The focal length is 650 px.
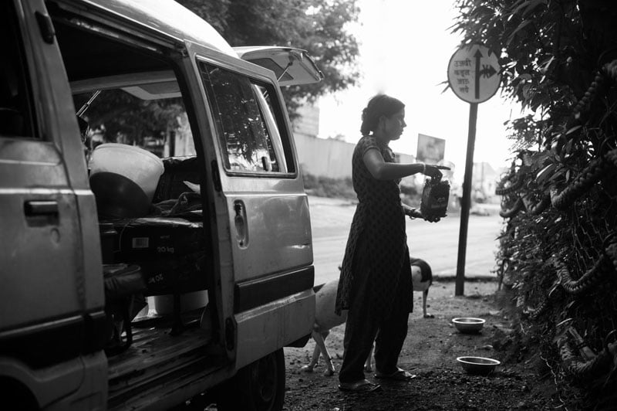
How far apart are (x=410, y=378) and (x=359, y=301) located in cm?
78

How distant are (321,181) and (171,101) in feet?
56.2

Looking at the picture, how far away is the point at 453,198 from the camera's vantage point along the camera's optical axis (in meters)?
31.2

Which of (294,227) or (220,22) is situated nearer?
(294,227)

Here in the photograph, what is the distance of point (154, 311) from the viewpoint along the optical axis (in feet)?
15.9

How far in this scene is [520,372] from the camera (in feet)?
15.6

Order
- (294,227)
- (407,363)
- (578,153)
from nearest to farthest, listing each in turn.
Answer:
(578,153)
(294,227)
(407,363)

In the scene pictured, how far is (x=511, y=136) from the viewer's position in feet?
17.1

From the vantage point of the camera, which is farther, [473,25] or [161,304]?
[473,25]

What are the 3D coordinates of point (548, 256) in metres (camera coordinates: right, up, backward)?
(1.54, -0.32, -4.13)

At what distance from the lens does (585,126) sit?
301cm

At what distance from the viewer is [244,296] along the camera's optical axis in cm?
325

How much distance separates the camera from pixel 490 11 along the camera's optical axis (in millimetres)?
4648

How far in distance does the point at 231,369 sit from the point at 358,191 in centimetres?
176

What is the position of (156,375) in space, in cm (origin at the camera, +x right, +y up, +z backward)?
(-69, -76, -291)

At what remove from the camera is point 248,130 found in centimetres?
370

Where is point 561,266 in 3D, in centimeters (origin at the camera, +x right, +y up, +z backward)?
(139, -33, -355)

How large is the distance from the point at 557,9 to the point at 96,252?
99.0 inches

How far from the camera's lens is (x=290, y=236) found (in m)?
3.80

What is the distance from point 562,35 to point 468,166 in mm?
5032

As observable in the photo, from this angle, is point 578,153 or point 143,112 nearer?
point 578,153

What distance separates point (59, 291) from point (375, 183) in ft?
8.74

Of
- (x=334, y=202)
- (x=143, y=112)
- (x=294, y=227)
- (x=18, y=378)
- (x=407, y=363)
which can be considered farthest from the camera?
(x=334, y=202)
